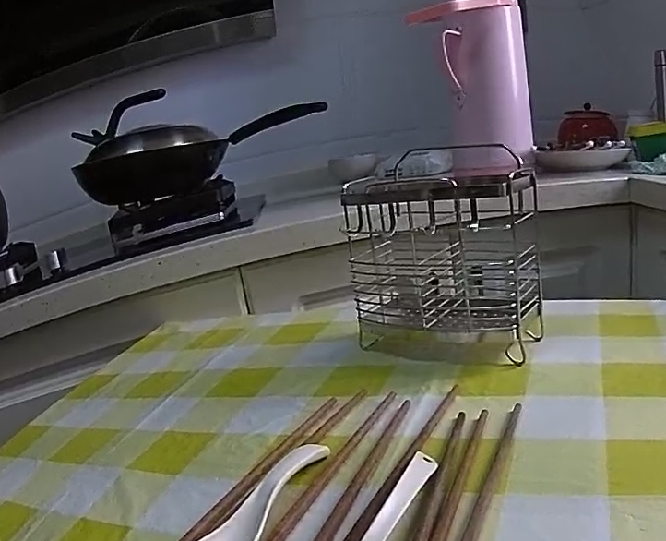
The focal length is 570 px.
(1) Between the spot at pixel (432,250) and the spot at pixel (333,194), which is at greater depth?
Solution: The spot at pixel (333,194)
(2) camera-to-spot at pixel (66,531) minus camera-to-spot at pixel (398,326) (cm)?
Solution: -14 centimetres
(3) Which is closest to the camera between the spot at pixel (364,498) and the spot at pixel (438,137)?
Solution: The spot at pixel (364,498)
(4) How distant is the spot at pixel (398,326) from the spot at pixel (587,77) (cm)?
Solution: 113 centimetres
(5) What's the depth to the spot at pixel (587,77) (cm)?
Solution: 129 centimetres
